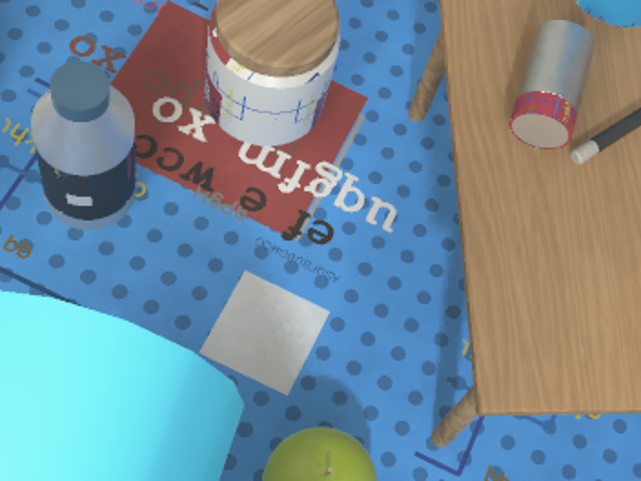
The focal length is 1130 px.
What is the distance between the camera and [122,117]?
636 mm

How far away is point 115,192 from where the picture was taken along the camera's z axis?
678 mm

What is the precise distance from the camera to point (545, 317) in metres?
0.549

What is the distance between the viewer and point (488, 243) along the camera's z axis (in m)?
0.561

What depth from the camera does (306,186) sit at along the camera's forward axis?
2.439 feet

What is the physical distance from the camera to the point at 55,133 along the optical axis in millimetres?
624

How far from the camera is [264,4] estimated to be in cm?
67.7

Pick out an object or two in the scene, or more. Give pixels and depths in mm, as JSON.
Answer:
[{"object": "jar", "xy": [270, 55], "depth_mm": 663}, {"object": "bottle", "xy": [84, 148], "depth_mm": 627}]

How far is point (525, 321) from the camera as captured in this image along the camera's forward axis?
0.547m
